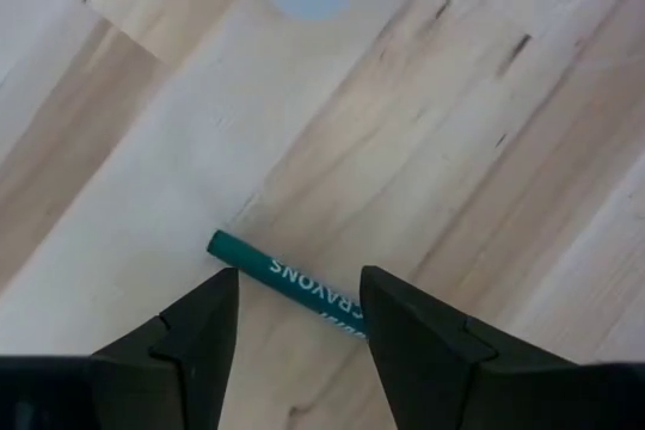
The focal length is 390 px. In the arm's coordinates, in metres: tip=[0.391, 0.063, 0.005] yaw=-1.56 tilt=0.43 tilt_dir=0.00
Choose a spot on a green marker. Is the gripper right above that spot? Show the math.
Green marker: at (231, 250)
Spot straight below the gripper: (300, 284)
Error right in the image ≈ -0.021 m
Error up in the image ≈ 0.011 m
Image right, in the arm's axes = (cos(yaw), sin(yaw)) = (cos(-1.56), sin(-1.56)) = (0.011, -1.000)
Image up, in the arm's axes = (-sin(yaw), cos(yaw)) = (1.000, 0.011)
Move = error right × image right + error up × image up = -0.021 × (0.011, -1.000) + 0.011 × (1.000, 0.011) = (0.011, 0.021) m
Goal = tip + move = (0.391, 0.063) + (0.011, 0.021) = (0.402, 0.084) m
Distance to move = √(0.011² + 0.021²) = 0.024 m
Lined up (within 0.02 m)? 0.024 ≥ 0.02, so no
